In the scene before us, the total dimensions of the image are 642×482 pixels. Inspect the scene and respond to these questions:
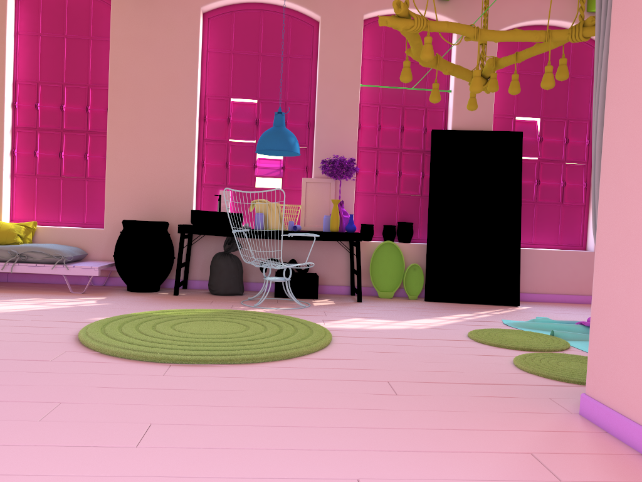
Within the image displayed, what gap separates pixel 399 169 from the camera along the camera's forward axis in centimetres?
742

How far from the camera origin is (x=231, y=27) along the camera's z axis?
7187 mm

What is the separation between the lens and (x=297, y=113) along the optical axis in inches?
287

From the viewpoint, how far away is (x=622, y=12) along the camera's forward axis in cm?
263

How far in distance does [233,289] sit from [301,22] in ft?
11.8

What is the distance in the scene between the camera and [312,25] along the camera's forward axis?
725 centimetres

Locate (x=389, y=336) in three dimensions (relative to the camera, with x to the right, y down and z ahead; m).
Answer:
(0.57, 0.74, 4.59)

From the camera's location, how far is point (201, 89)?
718 centimetres

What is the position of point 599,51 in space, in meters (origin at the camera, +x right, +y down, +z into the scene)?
(1.45, -1.02, 2.89)

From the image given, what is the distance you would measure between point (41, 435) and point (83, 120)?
575 cm

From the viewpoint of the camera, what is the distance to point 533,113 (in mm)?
7547

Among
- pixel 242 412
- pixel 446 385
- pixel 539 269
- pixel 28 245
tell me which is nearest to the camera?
pixel 242 412

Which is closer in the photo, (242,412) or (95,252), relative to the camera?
(242,412)

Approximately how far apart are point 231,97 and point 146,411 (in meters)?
5.39

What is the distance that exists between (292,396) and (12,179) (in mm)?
5862

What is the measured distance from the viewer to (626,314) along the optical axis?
2.51 m

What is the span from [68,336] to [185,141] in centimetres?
356

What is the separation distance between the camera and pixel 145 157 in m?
6.97

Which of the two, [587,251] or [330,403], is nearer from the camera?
[330,403]

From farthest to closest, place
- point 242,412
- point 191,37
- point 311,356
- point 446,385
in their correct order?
1. point 191,37
2. point 311,356
3. point 446,385
4. point 242,412

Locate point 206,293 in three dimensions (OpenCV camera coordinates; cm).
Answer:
(-138, 55, 671)

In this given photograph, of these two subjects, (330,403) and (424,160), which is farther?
(424,160)

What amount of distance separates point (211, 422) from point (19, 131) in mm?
6093
